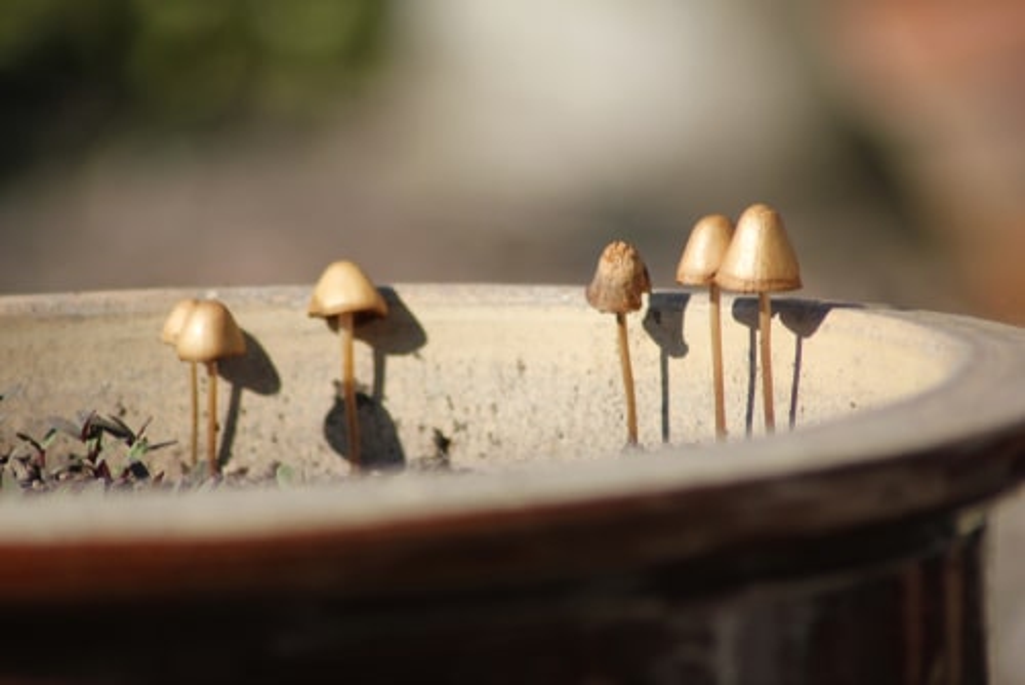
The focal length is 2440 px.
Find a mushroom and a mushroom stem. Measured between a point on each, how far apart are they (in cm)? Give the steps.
Mushroom: pixel (761, 277), depth ~ 55.2 cm
Mushroom stem: pixel (349, 388), depth ~ 61.0 cm
Offset in the image plane ~ 10.1 cm
Depth offset = 61.0 - 55.2 = 5.8 cm
Total distance = sqrt(offset in the image plane**2 + depth offset**2) = sqrt(10.1**2 + 5.8**2) = 11.6 cm
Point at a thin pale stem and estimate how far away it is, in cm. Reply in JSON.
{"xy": [716, 361], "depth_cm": 57.6}
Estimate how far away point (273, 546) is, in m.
0.39
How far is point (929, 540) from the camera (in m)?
0.45
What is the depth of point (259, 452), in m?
0.62
